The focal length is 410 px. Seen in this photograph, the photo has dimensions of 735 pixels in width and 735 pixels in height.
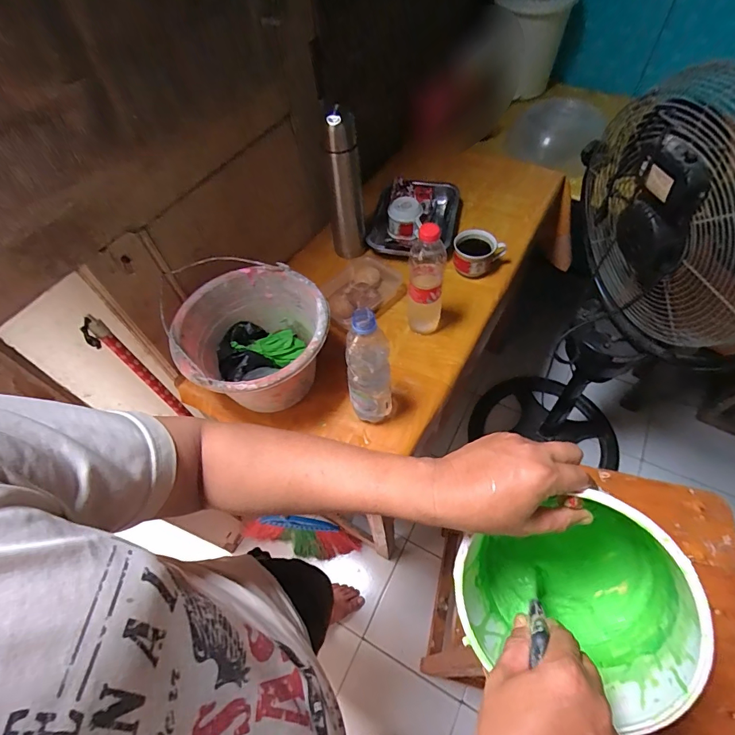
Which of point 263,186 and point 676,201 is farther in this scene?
point 263,186

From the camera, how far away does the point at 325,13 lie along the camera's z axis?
537 mm

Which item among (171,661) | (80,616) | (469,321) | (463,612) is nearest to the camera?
(80,616)

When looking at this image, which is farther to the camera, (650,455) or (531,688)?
(650,455)

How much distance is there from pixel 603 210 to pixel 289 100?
0.645 metres

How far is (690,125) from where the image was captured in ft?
1.907

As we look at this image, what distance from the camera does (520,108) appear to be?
1362 millimetres

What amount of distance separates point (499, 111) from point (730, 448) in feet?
4.824

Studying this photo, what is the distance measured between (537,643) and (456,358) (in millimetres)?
525

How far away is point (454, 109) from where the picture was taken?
47.50 inches

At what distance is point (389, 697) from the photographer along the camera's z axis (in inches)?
43.35

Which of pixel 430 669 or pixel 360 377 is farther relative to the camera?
pixel 430 669

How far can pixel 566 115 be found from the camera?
1.203m

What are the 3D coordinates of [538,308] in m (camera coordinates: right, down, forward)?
(0.611, -0.212, 1.456)

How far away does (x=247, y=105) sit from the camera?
73.3 cm

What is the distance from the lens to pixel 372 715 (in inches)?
42.92

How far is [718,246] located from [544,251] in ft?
2.451

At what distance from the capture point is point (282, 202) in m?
1.077

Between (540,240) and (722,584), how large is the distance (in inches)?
41.34

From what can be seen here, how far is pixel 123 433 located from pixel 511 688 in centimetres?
33.6

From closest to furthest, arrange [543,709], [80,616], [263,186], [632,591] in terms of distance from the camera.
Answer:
[80,616]
[543,709]
[632,591]
[263,186]

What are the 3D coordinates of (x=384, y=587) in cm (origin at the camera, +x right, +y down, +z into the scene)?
(5.3, 68.6, 127.0)

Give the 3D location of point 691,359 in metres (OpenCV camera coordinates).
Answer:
(0.618, -0.015, 0.778)
